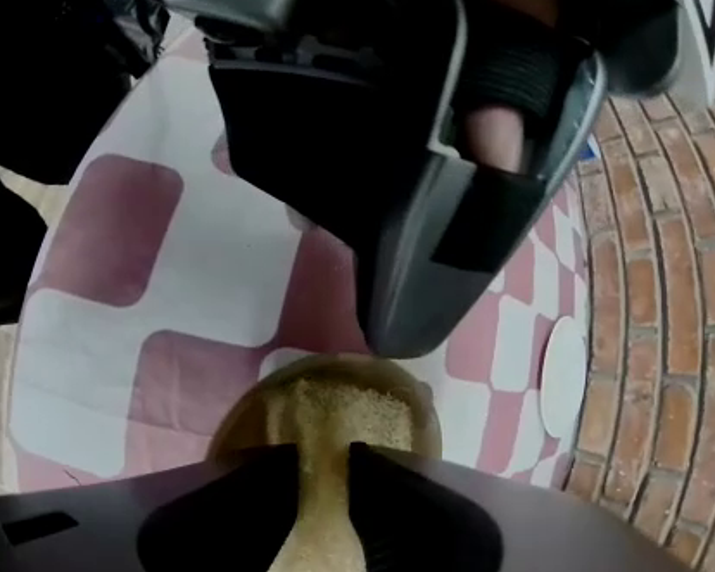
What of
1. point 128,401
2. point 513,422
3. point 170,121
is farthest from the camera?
point 513,422

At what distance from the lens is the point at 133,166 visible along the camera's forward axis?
12.1 centimetres

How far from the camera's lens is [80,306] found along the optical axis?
96mm

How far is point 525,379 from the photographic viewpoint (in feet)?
0.85

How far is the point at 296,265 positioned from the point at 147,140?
0.423 ft

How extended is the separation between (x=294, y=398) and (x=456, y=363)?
15.0 centimetres

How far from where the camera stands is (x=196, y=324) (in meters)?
0.13

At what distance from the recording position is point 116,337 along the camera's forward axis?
0.10 m

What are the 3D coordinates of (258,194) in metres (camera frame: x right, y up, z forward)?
(-0.062, 0.059, 0.155)

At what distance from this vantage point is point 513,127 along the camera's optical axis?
64mm

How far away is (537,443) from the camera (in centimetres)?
26.5

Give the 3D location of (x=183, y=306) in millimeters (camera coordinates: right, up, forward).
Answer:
(-95, -10, 124)

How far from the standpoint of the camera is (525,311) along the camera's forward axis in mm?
273

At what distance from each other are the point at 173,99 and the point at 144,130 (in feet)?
0.11

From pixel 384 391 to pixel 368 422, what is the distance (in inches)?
0.84

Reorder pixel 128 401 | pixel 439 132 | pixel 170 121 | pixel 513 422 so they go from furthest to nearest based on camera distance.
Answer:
pixel 513 422 → pixel 170 121 → pixel 128 401 → pixel 439 132

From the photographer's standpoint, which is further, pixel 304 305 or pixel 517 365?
pixel 517 365

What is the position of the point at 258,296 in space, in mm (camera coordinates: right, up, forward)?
(-58, -5, 145)

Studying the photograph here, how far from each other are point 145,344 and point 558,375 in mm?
431

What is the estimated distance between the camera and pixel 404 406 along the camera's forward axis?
0.13 metres

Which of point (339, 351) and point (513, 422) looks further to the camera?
point (513, 422)

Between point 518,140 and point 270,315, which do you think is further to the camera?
point 270,315

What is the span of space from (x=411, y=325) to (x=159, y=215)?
0.488 feet
